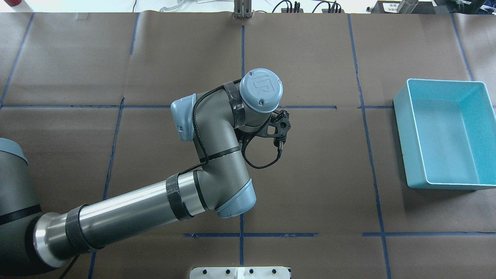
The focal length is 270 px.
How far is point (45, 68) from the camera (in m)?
0.942
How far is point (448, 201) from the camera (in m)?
0.795
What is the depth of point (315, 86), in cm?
93.1
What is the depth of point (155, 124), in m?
0.875
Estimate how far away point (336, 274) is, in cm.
72.6
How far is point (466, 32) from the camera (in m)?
1.023
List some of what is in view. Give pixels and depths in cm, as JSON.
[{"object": "aluminium frame post", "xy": [242, 9], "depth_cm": 99.2}, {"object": "black power strip", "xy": [283, 7], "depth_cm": 118.4}, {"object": "steel cylinder weight", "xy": [405, 6], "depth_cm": 107.6}, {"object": "red fire extinguisher", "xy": [11, 2], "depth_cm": 116.1}]
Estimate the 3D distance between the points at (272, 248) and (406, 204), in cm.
41.4
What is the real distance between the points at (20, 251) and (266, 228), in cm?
53.6
